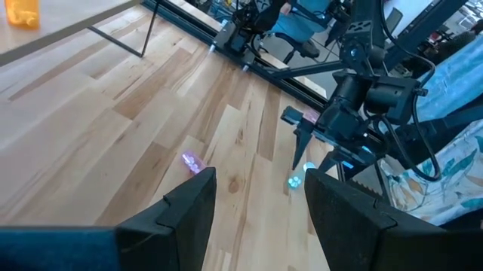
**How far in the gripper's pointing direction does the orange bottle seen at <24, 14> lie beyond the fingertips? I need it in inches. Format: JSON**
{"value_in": 5.7}

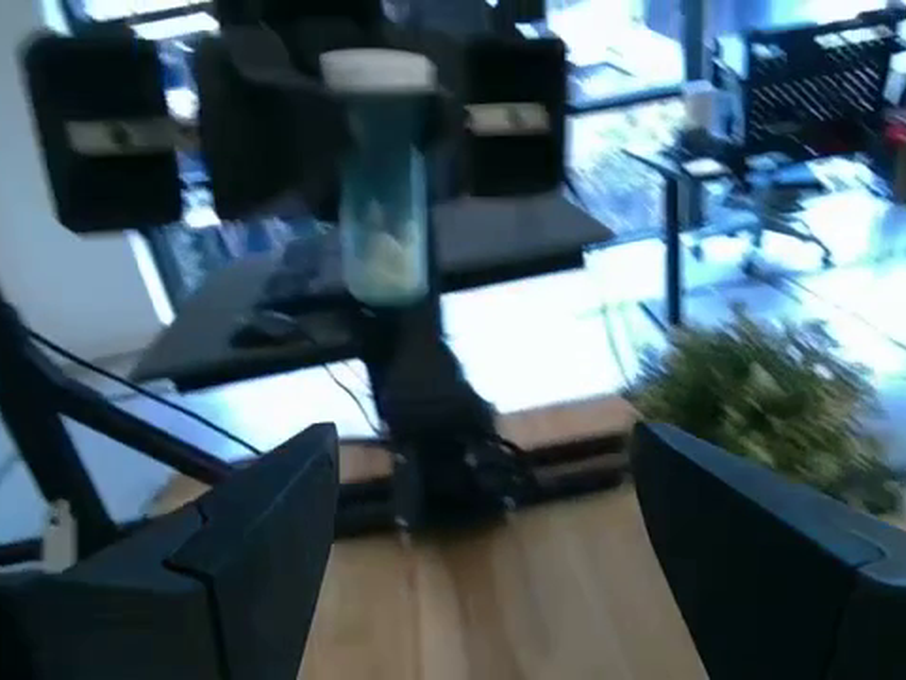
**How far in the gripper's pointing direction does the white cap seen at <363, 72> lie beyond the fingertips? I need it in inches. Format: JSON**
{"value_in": 3.5}

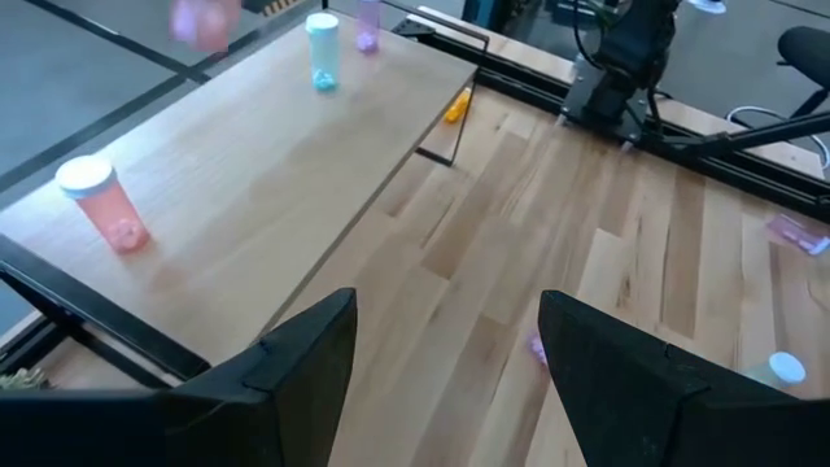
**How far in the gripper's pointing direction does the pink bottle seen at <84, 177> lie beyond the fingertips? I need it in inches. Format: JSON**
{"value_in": 5.1}

